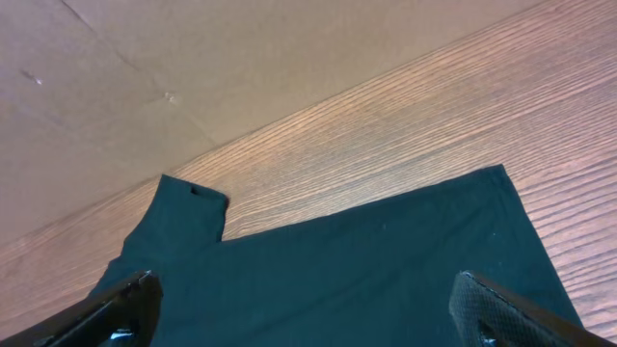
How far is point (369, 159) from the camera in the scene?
433 mm

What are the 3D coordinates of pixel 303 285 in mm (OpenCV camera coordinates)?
(-3, 137, 375)

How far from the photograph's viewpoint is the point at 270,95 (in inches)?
19.10

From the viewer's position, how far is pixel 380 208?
1.281ft

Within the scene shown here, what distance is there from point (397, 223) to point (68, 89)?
1.455 ft

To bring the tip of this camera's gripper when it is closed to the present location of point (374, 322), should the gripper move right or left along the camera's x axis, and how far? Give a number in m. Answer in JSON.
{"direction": "right", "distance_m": 0.073}

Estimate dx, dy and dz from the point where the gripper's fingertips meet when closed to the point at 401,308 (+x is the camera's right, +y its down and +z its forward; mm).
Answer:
(101, 109, 232)

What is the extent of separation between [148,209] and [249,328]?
27.8cm

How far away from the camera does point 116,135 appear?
1.554 feet

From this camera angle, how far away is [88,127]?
17.60 inches

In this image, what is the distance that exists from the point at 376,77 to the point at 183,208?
37.3 centimetres

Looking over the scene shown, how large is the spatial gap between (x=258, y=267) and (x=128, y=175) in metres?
0.316

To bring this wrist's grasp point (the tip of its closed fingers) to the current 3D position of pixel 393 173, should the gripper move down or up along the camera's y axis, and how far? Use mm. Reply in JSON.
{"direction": "up", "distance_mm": 34}

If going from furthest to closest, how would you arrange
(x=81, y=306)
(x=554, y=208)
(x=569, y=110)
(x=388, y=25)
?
(x=388, y=25) > (x=569, y=110) > (x=554, y=208) > (x=81, y=306)

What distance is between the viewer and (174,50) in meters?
0.387

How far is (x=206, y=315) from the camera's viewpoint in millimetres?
398

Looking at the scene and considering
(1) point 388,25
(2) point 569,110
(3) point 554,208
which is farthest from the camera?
(1) point 388,25

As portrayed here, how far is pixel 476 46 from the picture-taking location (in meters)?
0.468

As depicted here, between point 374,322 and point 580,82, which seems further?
point 580,82

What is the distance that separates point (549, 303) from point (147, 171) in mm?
588

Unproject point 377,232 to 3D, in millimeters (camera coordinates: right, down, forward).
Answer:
(86, 73, 376)

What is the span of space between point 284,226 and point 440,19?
37.0 centimetres

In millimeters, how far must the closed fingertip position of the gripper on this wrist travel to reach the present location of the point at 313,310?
289

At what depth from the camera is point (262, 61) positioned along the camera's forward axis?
432mm

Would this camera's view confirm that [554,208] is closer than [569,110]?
Yes

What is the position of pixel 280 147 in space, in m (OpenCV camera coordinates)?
(-0.041, -0.038, 0.500)

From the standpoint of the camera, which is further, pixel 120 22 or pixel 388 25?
pixel 388 25
